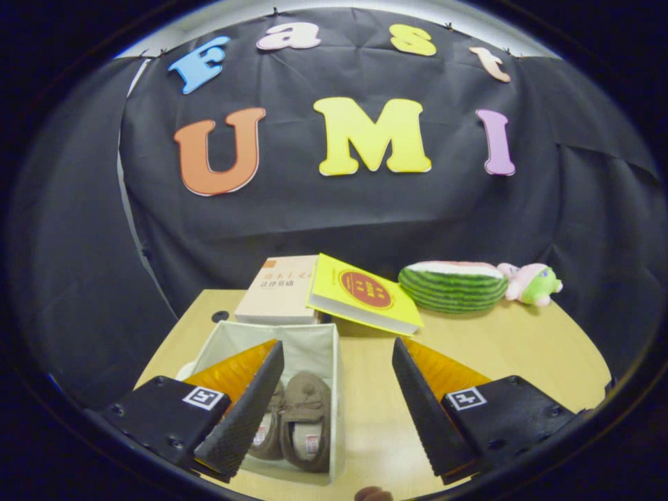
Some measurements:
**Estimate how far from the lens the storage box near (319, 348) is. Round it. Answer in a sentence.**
Relative to the camera, the storage box near (319, 348) sits at a depth of 31 cm.

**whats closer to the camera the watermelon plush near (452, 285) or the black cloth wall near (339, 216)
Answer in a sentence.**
Comparing the watermelon plush near (452, 285) and the black cloth wall near (339, 216), the smaller distance from the camera belongs to the watermelon plush.

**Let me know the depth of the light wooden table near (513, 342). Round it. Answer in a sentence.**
The range from the camera to the light wooden table near (513, 342) is 38 cm.

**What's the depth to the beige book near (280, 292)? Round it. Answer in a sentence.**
The beige book near (280, 292) appears at a camera distance of 47 cm.

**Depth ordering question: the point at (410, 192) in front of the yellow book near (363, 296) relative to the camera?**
No.

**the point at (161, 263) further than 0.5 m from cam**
Yes.

